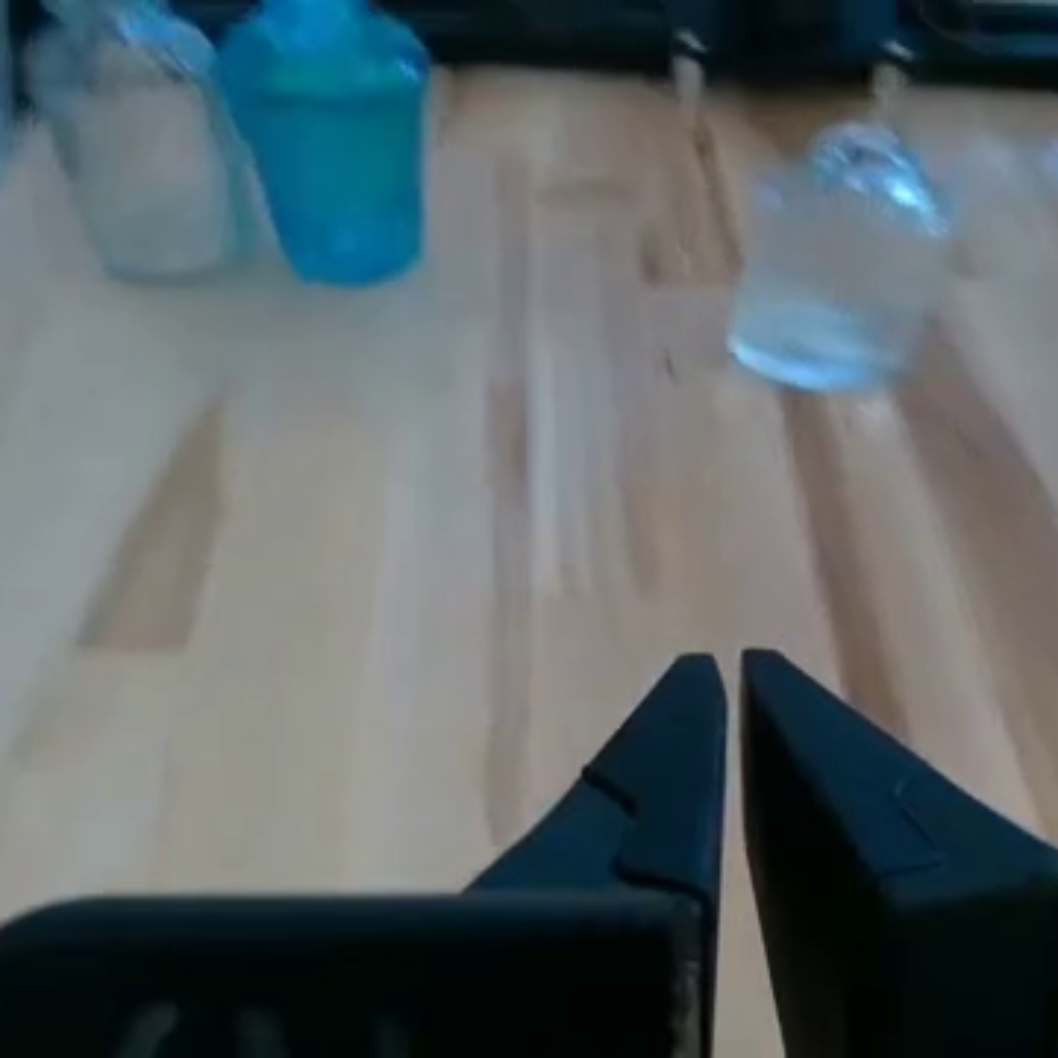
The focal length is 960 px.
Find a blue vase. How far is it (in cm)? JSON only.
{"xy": [321, 63], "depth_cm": 31.4}
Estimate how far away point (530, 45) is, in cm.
48.7
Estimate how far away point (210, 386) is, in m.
0.329
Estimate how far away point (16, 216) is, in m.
0.384
